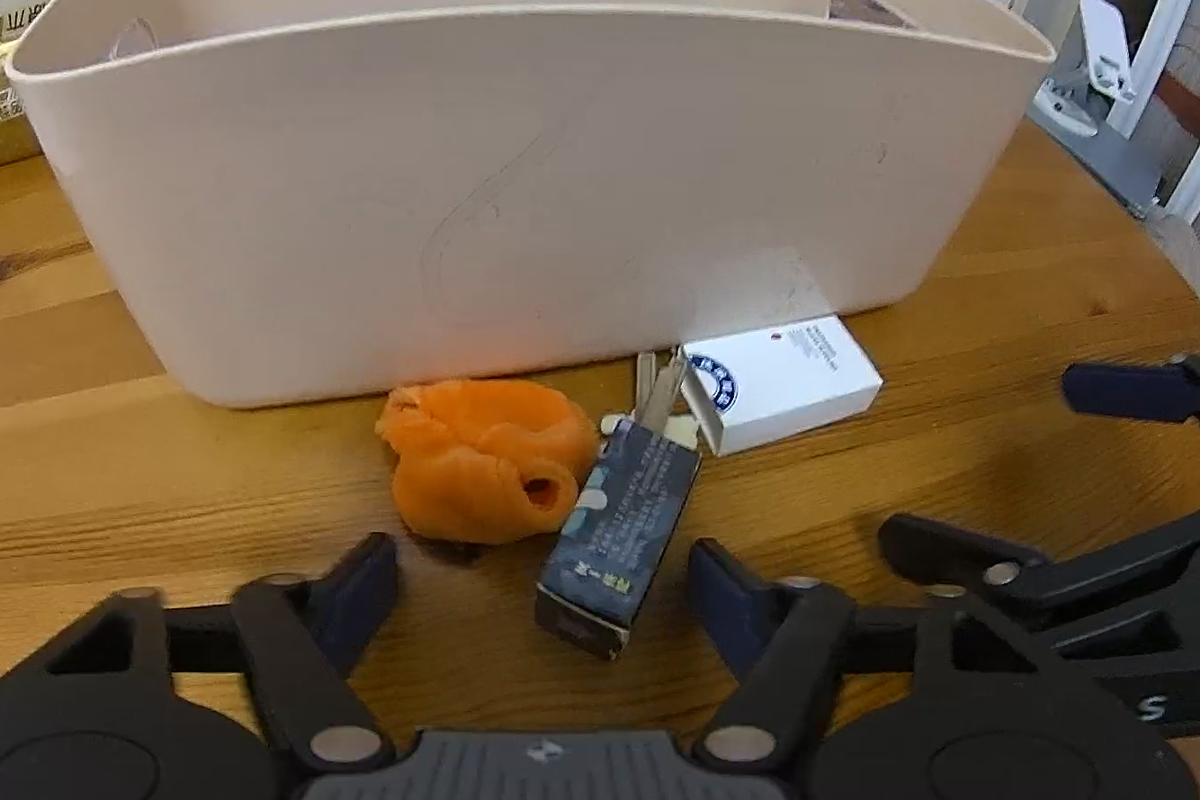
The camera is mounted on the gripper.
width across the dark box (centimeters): 2.3
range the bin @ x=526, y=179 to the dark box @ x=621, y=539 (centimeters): 8.0
